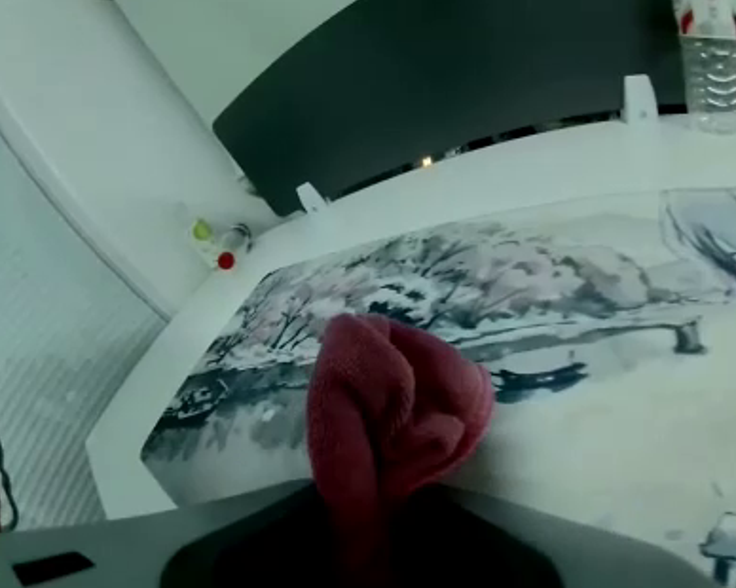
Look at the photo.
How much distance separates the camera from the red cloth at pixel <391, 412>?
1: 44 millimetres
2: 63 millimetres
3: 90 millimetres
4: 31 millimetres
3
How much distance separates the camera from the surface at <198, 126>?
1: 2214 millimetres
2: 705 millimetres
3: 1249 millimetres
2
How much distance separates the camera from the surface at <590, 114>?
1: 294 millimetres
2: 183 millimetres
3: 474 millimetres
1
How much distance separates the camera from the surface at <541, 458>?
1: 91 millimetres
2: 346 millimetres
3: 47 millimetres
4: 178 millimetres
1
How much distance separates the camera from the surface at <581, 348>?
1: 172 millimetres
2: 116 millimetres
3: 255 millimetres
2
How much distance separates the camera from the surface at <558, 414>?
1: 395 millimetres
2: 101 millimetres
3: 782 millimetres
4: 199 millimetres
2
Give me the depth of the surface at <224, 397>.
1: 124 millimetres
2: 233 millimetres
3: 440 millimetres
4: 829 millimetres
2
